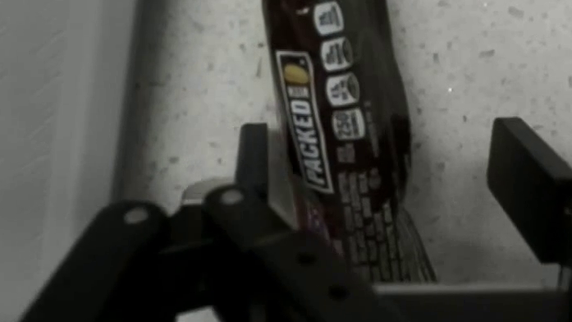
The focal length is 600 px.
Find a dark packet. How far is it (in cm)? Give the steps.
Position in the image: (337, 80)
Endpoints: (279, 107), (403, 86)
Size in pixels = sqrt((403 - 279)^2 + (107 - 86)^2) = 126 px
Actual size: about 3.1 cm
Depth = focal length * actual size / size in pixels = 600 * 3.1 / 126 = 14.8 cm
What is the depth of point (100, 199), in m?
0.154
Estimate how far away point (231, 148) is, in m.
0.174
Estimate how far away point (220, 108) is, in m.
0.171
